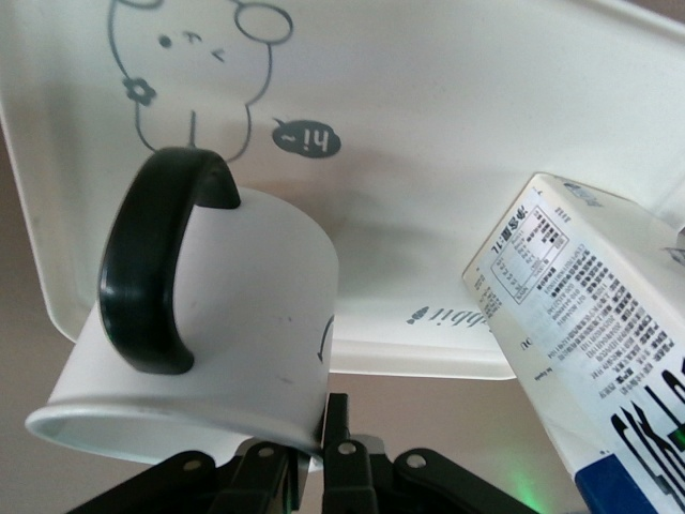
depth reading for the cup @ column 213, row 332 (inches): 4.5
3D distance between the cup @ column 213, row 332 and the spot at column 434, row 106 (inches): 4.8
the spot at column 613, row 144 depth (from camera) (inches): 7.4
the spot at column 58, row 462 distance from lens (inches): 12.2
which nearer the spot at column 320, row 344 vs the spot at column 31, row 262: spot at column 320, row 344
